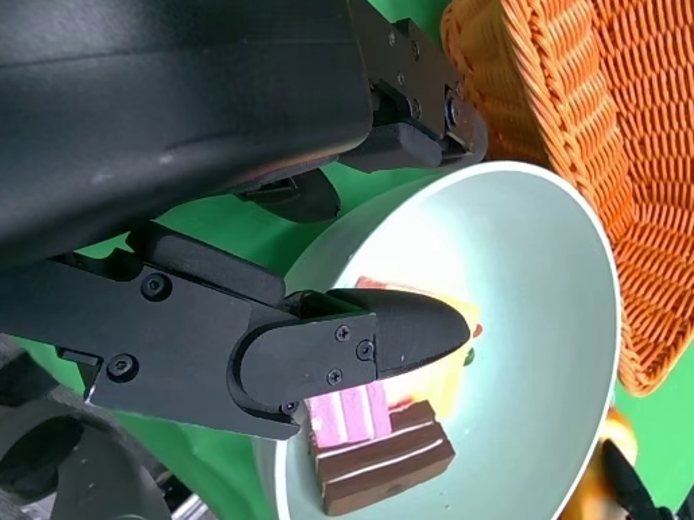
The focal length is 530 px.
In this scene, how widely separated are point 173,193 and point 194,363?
34 mm

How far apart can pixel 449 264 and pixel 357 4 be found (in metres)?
0.202

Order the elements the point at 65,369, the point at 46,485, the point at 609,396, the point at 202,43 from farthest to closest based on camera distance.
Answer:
the point at 46,485 > the point at 609,396 > the point at 65,369 > the point at 202,43

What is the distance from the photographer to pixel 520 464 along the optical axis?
0.961ft

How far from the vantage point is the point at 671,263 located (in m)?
0.364

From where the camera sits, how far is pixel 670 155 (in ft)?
1.183

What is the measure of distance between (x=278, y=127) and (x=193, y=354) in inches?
1.65

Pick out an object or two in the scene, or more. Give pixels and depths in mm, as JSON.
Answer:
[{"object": "basket", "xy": [632, 136], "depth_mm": 368}, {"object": "cakes", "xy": [376, 451], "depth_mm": 247}, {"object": "bowl", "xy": [538, 309], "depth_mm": 303}]

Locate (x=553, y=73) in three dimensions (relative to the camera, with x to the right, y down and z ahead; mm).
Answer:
(94, -85, 236)

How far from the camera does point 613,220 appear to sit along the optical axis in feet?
1.235

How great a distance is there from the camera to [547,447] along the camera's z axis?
11.43 inches

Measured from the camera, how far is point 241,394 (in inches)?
3.93

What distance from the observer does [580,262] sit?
0.270 meters

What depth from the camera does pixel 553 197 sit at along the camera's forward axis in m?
0.238

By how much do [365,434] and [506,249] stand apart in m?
0.129

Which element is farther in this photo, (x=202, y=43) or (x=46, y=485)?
(x=46, y=485)

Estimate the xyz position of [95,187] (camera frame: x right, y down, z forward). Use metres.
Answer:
(-0.029, -0.008, 0.064)

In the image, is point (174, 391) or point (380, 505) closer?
point (174, 391)
